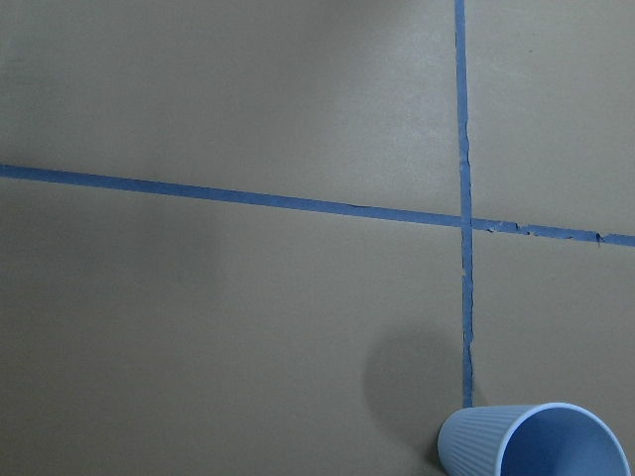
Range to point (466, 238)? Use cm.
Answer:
Roughly 39.6 cm
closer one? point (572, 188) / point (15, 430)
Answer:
Point (15, 430)
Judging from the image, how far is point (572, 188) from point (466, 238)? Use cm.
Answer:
Roughly 12.0 cm
